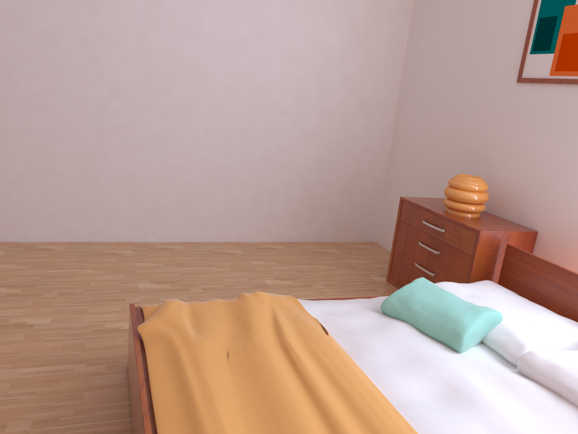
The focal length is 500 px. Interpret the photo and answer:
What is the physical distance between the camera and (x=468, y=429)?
1514mm

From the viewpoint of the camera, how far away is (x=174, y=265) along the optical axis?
343cm

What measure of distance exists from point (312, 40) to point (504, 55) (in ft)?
4.64

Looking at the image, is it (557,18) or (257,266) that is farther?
(257,266)

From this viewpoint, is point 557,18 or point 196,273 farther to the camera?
point 196,273

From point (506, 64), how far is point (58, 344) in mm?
2966

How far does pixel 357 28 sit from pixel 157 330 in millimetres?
3012

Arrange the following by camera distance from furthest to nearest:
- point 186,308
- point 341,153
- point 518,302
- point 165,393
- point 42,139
point 341,153 > point 42,139 > point 518,302 > point 186,308 > point 165,393

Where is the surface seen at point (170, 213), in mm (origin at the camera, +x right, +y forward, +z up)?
(-912, 3840, 28)

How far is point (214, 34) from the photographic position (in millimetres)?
3603

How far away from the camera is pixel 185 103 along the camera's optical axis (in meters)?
3.66

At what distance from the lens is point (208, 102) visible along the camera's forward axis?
3.72 meters

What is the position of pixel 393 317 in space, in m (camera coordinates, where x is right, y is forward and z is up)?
(0.46, 2.21, -0.44)

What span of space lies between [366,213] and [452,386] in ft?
9.10

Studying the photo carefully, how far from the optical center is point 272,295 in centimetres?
226

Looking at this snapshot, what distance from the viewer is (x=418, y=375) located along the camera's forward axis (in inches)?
70.2

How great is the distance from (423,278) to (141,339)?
4.27 feet

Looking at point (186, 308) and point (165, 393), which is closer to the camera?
point (165, 393)

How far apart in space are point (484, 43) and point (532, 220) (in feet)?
4.04

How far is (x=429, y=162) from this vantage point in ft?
12.5

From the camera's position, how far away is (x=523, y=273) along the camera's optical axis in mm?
2640

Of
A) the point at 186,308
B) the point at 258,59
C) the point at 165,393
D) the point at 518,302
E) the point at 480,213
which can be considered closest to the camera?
the point at 165,393

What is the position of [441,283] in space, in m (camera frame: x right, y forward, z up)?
(0.76, 2.49, -0.33)
